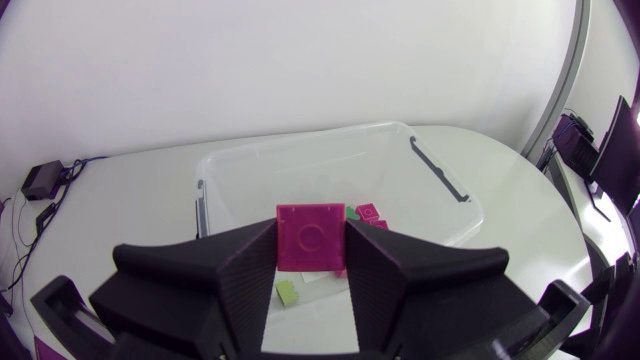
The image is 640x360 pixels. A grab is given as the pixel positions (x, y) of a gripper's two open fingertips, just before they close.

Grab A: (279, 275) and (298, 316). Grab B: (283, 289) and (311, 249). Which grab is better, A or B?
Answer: A

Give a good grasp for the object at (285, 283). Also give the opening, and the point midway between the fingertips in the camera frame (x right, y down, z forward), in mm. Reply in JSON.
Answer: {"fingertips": [[273, 300], [302, 290]], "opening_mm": 44, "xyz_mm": [-32, 187, 280]}

